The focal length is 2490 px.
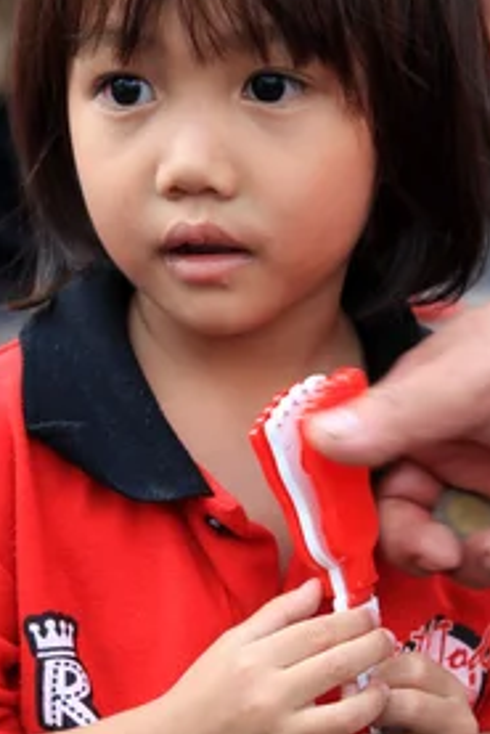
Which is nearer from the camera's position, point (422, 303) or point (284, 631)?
point (284, 631)

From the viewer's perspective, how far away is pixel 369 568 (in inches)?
63.8

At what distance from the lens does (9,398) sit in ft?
5.56

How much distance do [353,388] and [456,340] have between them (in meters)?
0.09

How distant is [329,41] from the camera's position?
5.39 ft

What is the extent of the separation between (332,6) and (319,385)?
25 cm

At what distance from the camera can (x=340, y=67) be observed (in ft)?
5.44

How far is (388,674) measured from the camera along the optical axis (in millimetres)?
1638

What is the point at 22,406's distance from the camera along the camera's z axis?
1.68m

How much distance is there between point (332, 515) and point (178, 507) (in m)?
0.12

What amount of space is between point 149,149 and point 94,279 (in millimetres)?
184

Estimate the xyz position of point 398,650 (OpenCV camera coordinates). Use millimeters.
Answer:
(106, 194, 1701)

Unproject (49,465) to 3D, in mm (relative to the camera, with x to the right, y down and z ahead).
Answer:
(-133, 66, 1685)

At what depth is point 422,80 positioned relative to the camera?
5.61 ft

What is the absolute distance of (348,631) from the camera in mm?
1586

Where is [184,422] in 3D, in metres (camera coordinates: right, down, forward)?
(-0.04, 0.04, 1.73)

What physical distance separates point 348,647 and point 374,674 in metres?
0.06

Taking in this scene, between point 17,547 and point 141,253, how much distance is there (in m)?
0.21

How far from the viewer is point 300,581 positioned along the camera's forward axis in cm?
165
